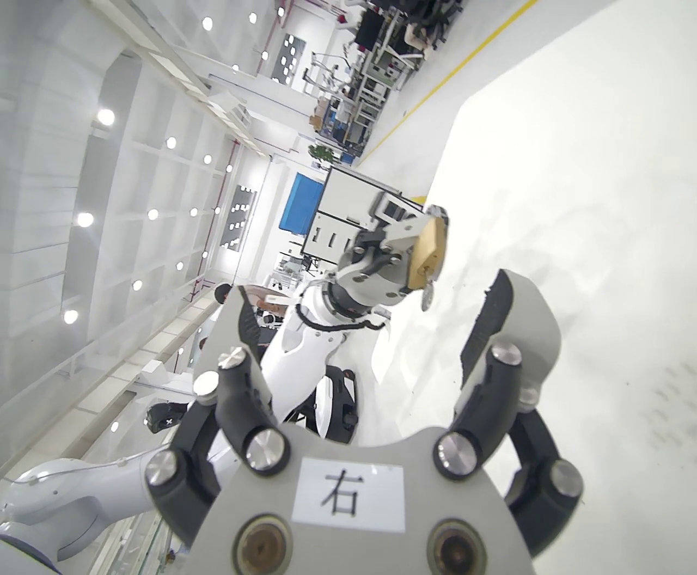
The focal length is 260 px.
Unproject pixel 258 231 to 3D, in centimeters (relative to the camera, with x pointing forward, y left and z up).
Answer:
(607.1, 224.5, 107.7)

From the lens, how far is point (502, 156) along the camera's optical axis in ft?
1.146

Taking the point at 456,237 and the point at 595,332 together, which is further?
the point at 456,237

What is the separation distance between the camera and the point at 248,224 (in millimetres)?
6020

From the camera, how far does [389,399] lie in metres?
0.476

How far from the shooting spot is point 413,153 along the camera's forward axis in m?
3.074

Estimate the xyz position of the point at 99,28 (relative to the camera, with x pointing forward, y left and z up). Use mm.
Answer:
(2148, 2530, 2461)

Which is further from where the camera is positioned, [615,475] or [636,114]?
[636,114]

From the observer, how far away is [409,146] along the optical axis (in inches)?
129.78

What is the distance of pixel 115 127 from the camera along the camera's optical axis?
2890 mm

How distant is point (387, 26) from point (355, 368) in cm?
485.8

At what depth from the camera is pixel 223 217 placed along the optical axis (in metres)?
5.896

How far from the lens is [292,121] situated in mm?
4742

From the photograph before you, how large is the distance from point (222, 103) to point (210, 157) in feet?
4.438

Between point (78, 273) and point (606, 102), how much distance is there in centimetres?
478.0

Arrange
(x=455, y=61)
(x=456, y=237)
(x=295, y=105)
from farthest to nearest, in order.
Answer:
(x=295, y=105), (x=455, y=61), (x=456, y=237)

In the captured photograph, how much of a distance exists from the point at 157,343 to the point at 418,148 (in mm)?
5906

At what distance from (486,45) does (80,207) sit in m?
4.582

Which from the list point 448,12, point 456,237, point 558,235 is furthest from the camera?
point 448,12

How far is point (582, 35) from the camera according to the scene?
26.0 centimetres

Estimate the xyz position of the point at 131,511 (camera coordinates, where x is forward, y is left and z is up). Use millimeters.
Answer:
(355, 348, -362)

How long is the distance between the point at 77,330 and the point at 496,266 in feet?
16.871

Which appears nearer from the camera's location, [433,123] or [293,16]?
[433,123]
